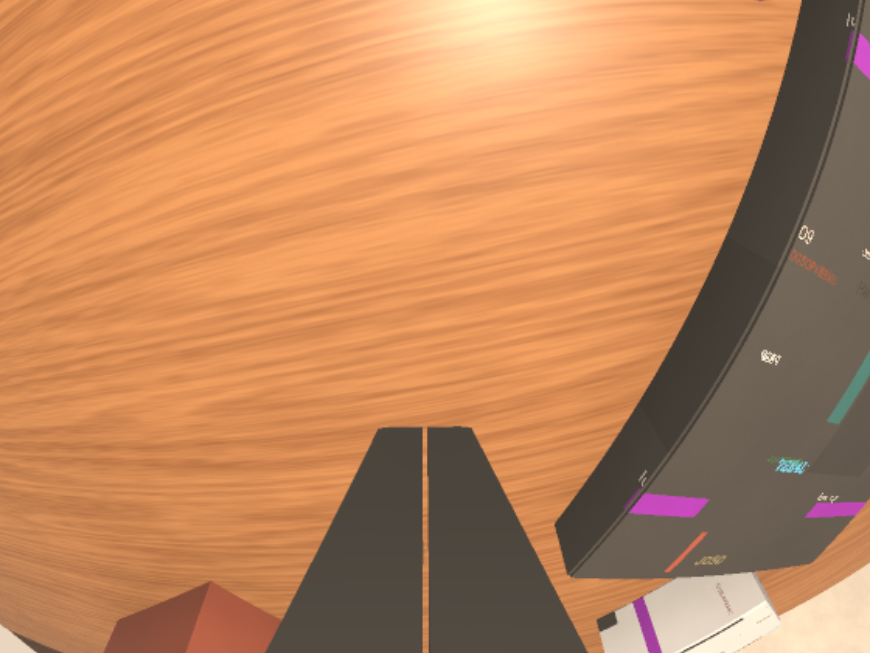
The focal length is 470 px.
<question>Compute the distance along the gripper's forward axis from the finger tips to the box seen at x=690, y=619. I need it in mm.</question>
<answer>Roughly 13 millimeters ahead of the tips.</answer>
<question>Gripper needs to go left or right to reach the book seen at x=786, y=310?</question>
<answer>Right, judging by the image.</answer>
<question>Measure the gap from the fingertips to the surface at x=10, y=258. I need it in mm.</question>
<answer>Looks like 129 millimeters.</answer>
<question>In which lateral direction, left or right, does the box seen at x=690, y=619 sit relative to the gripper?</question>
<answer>Pretty sure it's right.</answer>
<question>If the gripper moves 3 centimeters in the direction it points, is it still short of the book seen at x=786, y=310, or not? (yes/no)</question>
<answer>no</answer>
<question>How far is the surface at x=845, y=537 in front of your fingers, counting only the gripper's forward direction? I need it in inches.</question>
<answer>1.5 inches from the fingertips.</answer>
